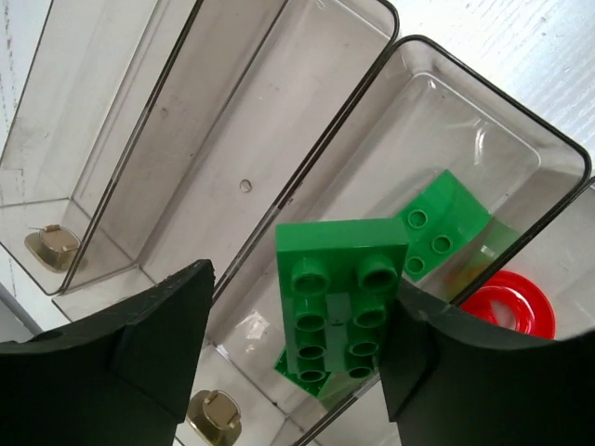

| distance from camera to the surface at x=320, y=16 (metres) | 0.190 |
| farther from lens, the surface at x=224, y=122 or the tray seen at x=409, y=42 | surface at x=224, y=122 |
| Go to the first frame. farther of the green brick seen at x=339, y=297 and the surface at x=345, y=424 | surface at x=345, y=424 |
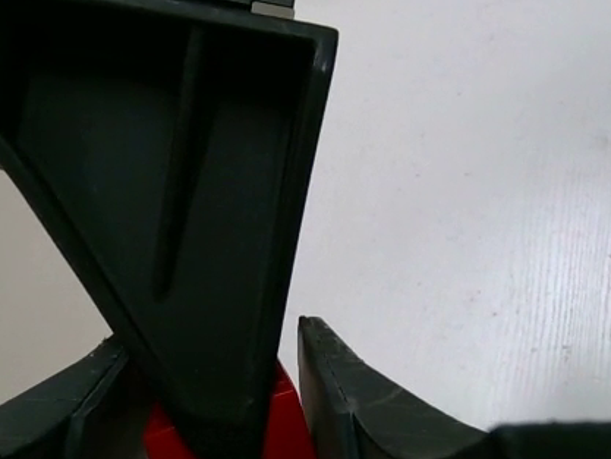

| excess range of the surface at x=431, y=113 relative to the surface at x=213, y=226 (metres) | 0.431 |
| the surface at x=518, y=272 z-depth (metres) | 0.421 |
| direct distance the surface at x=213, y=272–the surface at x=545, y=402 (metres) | 0.331 |
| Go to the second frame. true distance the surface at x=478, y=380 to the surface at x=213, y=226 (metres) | 0.339 |
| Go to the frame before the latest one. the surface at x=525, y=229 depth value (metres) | 0.174 |
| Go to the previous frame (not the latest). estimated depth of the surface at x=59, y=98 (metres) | 0.269 |
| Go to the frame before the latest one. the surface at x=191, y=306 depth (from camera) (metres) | 0.126 |
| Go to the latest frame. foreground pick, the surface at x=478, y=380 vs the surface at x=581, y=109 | surface at x=478, y=380 |
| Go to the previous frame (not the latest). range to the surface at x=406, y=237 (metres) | 0.084 |
